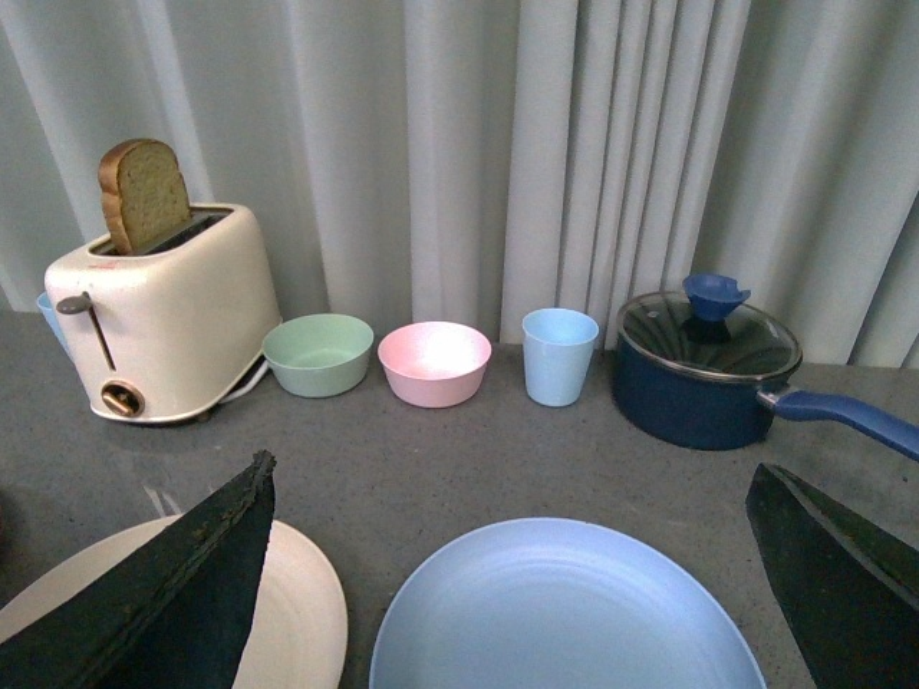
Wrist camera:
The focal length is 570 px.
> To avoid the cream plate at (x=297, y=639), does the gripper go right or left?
right
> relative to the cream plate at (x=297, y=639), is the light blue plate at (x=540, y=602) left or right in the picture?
right
